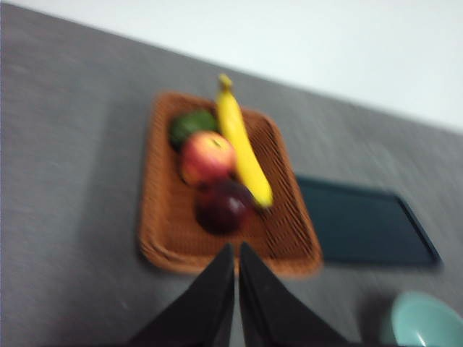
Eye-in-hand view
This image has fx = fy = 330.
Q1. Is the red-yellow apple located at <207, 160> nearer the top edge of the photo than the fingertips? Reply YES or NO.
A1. YES.

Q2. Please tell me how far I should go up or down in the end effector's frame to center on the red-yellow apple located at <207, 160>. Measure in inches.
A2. Move 2.1 inches down.

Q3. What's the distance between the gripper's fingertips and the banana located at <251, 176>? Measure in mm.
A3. Looks like 309 millimetres.

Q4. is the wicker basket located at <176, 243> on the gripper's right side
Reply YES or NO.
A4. NO.

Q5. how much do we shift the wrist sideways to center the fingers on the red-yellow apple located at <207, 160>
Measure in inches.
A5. 1.4 inches left.

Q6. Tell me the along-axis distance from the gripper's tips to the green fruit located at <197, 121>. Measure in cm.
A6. It's 34.6 centimetres.

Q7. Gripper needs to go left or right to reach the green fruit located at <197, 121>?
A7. Left, no doubt.

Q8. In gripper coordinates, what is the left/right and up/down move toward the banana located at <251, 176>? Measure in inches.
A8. To line the gripper up with the banana located at <251, 176> in its own frame, it should move 0.7 inches right and 3.3 inches down.

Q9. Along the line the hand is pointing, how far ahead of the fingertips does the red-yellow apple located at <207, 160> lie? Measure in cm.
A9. 27.0 centimetres from the fingertips.

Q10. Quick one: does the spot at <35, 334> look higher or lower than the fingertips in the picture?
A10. In the picture, the spot at <35, 334> appears lower than the fingertips.

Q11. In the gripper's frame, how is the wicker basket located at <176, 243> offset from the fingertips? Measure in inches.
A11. The gripper should go 2.7 inches left, 5.1 inches down and 8.3 inches forward.

